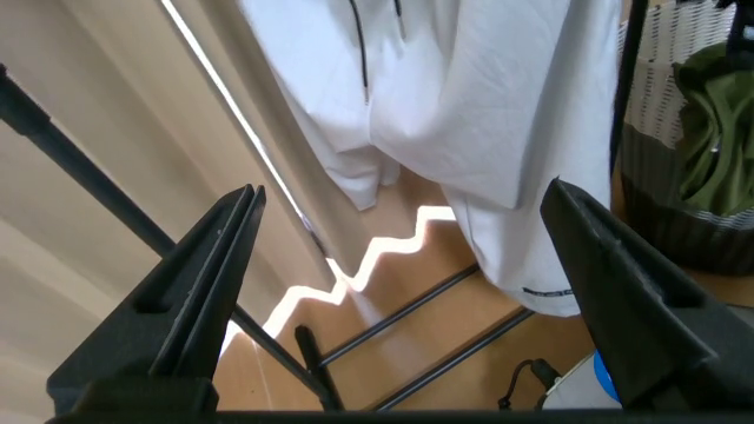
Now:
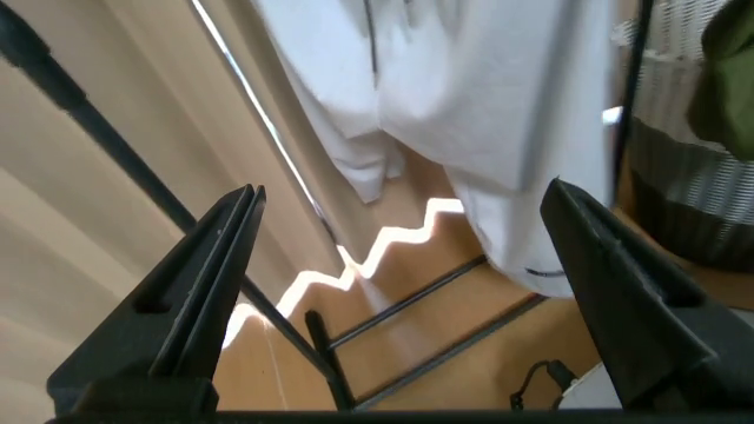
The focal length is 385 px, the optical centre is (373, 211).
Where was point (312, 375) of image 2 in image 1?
[304, 394]
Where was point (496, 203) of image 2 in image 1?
[492, 219]
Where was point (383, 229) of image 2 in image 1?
[374, 239]
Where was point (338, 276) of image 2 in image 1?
[329, 290]
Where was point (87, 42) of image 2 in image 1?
[54, 57]
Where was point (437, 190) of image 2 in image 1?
[429, 197]
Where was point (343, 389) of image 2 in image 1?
[337, 407]
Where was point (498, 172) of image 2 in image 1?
[495, 189]
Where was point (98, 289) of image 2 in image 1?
[77, 310]
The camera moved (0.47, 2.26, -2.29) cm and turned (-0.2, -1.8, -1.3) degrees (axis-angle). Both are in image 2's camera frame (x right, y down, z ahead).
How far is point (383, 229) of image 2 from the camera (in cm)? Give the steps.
Same point in image 1: (374, 239)
Lens distortion: small
With the camera's turn undone = (374, 239) rotated by (0.2, 1.8, 1.3) degrees = (385, 238)
Disparity in y = 238 − 229 = 9 px, too small to triangulate
Estimated depth ≈ 101.5 cm
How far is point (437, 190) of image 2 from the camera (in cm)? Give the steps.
Same point in image 1: (429, 197)
Lens distortion: small
With the camera's turn undone = (429, 197) rotated by (0.2, 1.8, 1.3) degrees = (442, 197)
Disparity in y = 197 − 190 = 7 px, too small to triangulate
Estimated depth ≈ 99.9 cm
